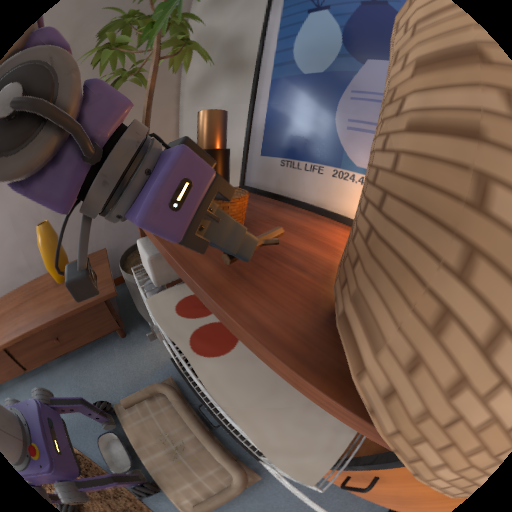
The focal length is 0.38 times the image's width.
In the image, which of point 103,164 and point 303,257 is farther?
point 303,257

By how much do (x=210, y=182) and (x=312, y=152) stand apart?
40.4 cm

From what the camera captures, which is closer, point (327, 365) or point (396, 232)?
point (396, 232)

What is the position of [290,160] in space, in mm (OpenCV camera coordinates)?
(90, -250, 462)

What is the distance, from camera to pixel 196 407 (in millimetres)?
584

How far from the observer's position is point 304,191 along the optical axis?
460mm

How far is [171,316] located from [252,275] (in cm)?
19.5

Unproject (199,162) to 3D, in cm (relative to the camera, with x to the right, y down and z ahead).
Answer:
(-3.1, -5.1, 9.5)

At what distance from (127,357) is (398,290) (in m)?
1.067

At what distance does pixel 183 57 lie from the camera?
0.416 metres

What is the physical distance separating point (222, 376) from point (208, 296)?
0.434 feet

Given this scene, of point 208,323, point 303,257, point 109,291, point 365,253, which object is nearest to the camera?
point 365,253

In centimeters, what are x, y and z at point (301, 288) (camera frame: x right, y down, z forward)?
(5.2, 3.7, 21.7)

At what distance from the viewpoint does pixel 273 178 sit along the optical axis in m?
0.518

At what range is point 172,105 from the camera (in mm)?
891

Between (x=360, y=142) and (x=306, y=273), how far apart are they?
318 mm

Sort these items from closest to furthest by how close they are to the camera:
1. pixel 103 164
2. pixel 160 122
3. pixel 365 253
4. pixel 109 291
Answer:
pixel 103 164, pixel 365 253, pixel 109 291, pixel 160 122

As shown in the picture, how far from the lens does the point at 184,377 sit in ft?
1.924

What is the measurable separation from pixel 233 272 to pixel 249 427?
20.2 cm

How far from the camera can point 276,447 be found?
15.0 centimetres

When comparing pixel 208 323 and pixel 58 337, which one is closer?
pixel 208 323

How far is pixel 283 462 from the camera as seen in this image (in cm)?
13.1

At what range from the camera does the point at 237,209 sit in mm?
320
